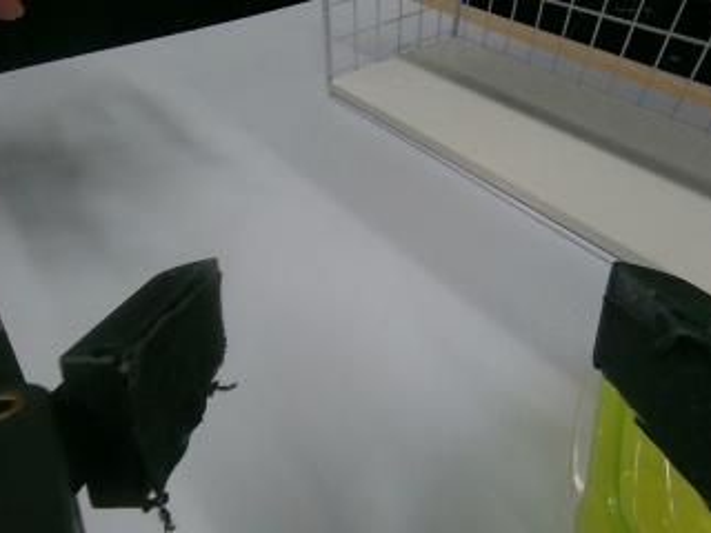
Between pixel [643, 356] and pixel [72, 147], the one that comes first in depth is pixel [643, 356].
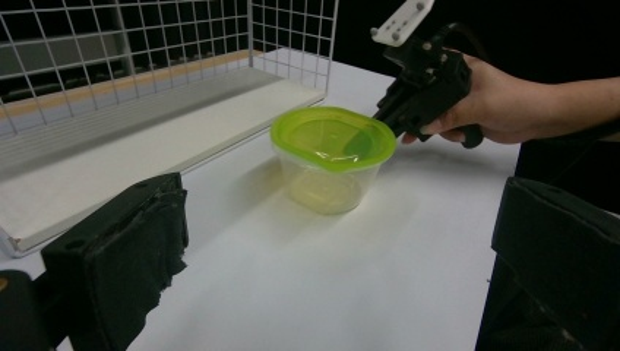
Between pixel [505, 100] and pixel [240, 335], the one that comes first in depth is pixel [240, 335].
